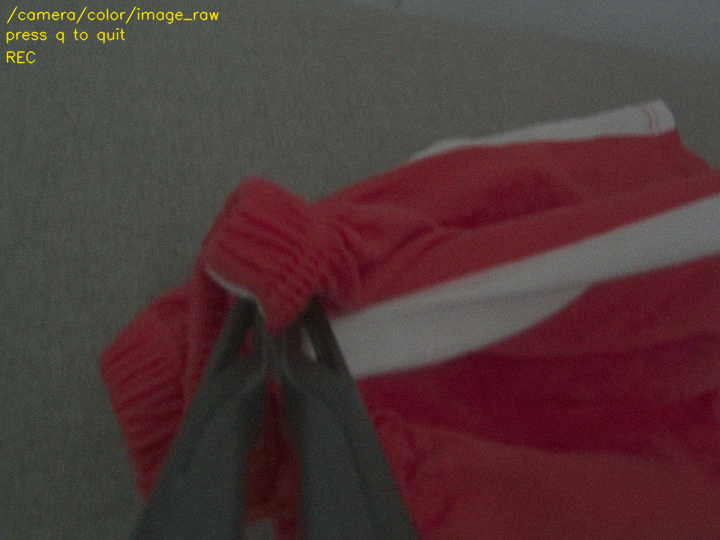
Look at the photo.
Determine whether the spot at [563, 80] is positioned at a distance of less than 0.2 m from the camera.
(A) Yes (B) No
B
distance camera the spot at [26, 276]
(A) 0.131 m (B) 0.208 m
A
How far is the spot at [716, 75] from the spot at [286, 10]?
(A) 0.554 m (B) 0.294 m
B
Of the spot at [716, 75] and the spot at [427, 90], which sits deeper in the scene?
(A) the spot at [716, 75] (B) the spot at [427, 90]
A
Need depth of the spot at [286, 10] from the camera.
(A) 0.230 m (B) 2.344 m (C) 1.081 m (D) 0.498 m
A
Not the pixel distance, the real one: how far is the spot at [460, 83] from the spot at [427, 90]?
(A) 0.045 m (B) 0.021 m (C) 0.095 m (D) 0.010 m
B
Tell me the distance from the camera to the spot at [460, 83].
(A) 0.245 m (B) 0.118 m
A
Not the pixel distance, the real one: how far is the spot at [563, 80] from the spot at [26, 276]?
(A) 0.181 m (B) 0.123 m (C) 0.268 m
C
